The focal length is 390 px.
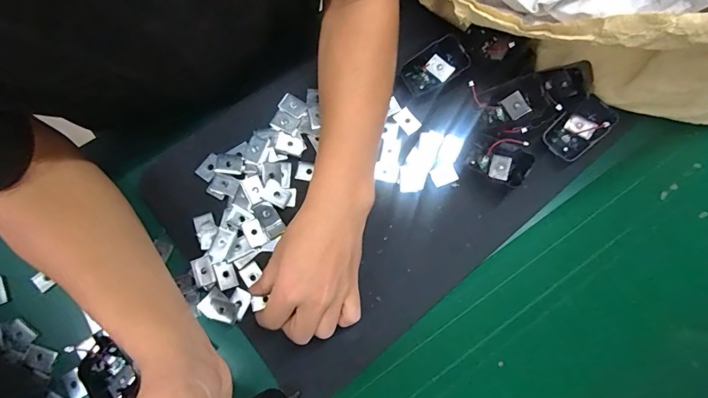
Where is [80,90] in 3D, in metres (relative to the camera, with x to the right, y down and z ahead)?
(-0.205, -0.081, 0.292)

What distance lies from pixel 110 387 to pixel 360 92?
0.34m

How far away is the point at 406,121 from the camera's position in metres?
0.43

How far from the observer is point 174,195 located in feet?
1.36

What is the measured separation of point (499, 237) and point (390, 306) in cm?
13.5

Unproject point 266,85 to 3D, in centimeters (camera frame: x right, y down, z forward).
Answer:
(-9.7, -12.6, 43.4)

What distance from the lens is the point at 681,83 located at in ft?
1.19

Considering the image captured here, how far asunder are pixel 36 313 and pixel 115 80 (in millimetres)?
259

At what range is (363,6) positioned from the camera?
339 mm

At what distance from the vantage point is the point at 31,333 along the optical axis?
380mm

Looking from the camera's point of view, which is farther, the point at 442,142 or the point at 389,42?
the point at 442,142

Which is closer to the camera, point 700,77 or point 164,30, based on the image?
point 164,30

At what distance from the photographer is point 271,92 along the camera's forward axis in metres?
0.43

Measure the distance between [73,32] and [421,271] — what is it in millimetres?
339

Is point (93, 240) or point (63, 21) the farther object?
point (93, 240)

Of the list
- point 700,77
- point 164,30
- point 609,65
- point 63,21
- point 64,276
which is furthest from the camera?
point 609,65

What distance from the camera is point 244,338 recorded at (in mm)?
389

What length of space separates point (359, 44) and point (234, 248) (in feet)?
0.75

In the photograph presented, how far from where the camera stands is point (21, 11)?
209 millimetres

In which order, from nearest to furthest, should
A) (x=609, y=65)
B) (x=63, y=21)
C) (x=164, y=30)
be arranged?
(x=63, y=21) → (x=164, y=30) → (x=609, y=65)

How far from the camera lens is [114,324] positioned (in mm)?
294

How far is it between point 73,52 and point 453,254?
358 millimetres

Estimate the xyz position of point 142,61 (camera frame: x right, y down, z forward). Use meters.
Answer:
(-0.155, -0.101, 0.287)
